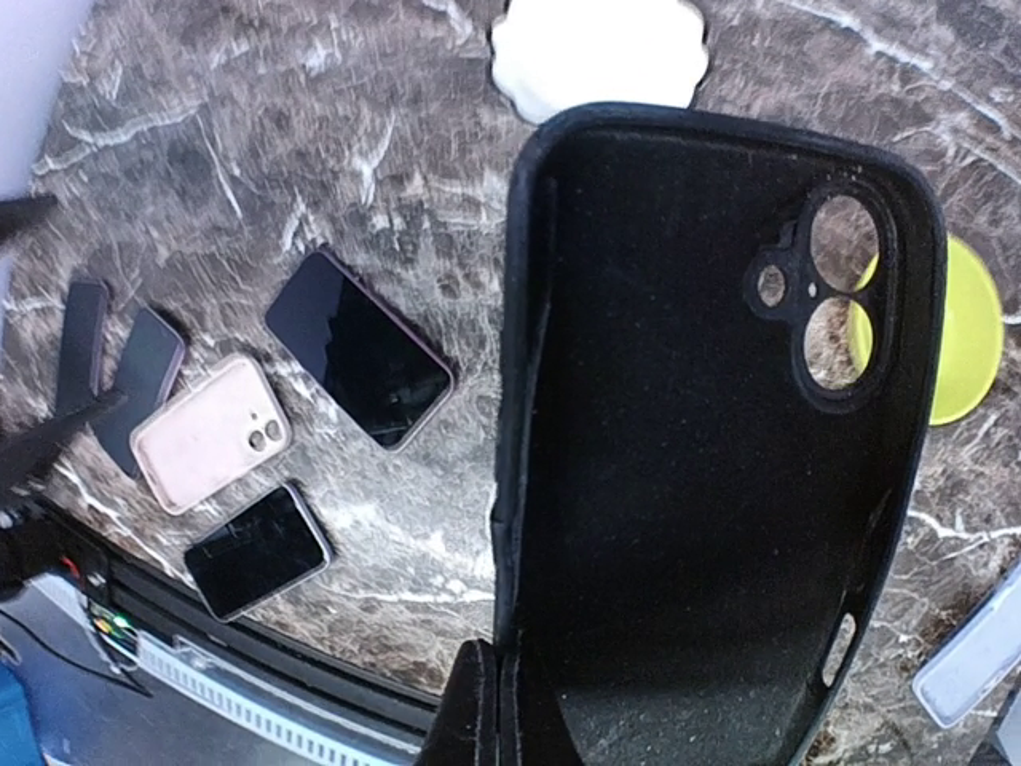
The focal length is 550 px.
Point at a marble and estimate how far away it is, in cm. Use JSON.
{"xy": [232, 134], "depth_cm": 38.6}
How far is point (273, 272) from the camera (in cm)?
38.0
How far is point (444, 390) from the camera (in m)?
0.346
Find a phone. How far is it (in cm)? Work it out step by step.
Pixel: (348, 342)
Endpoints: (321, 385), (393, 312)
Size in pixels = √((393 − 321)² + (385 − 312)²) = 103 px
Real size ≈ 7.1 cm
Distance = focal length × real size / size in pixels = 550 × 7.1 / 103 = 37.9 cm
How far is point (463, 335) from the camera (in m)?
0.353
